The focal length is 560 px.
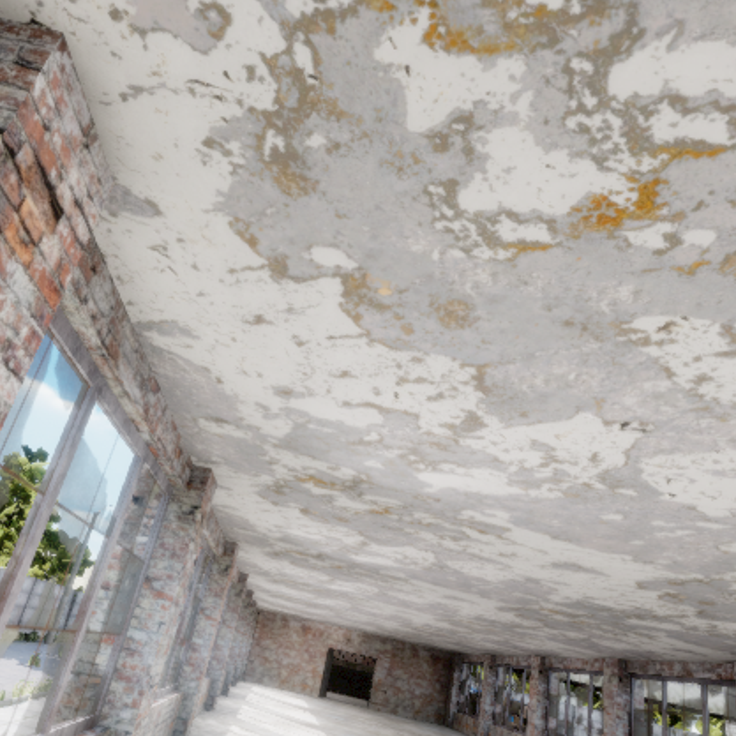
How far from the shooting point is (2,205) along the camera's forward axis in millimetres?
1607

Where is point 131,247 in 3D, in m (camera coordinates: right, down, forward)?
(-1.12, -0.55, 2.65)

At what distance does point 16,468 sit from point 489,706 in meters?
32.1

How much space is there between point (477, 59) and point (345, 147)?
499 millimetres

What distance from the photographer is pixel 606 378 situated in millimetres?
2932

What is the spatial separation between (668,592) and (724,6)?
270 inches

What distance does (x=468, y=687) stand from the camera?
24.1 metres

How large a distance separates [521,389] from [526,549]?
3705 millimetres

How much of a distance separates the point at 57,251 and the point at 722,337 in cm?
263

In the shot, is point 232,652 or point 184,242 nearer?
point 184,242

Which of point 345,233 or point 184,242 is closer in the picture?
point 345,233

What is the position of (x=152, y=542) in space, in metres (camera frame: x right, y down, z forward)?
(-2.10, 1.71, 5.17)

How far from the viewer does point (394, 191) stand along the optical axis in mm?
2109

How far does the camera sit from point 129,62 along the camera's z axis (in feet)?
6.01

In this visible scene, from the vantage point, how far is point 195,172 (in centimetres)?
218

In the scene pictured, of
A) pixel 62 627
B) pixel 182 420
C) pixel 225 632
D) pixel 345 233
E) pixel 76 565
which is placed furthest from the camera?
pixel 62 627

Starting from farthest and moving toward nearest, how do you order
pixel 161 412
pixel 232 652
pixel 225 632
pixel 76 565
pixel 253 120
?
pixel 76 565
pixel 232 652
pixel 225 632
pixel 161 412
pixel 253 120

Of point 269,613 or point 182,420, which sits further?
point 269,613

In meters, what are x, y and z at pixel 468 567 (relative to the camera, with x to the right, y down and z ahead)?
(1.37, 2.79, 7.66)

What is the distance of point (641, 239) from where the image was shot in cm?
212

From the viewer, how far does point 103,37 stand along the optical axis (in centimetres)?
177

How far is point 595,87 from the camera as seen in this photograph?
1.69 metres

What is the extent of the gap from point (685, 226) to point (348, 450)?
2973 millimetres
